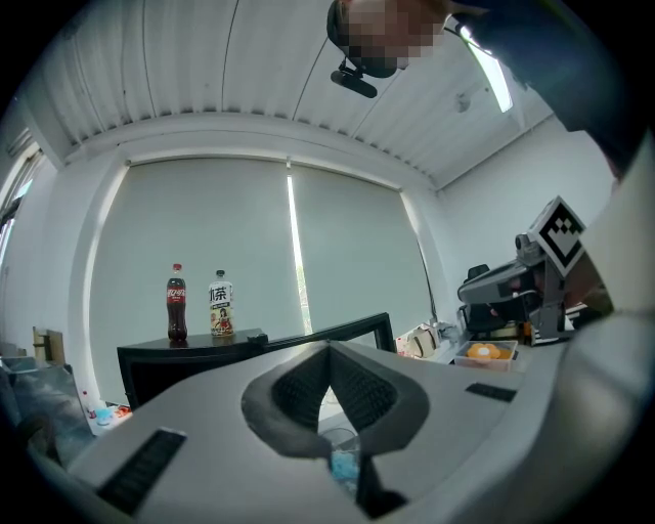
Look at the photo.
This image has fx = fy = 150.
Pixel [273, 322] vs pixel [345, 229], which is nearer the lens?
pixel [273, 322]

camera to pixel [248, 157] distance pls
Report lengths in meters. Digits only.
1.28

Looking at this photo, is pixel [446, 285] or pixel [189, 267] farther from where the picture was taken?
pixel [446, 285]

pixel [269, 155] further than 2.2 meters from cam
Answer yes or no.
No.

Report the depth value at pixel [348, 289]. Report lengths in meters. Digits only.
1.34

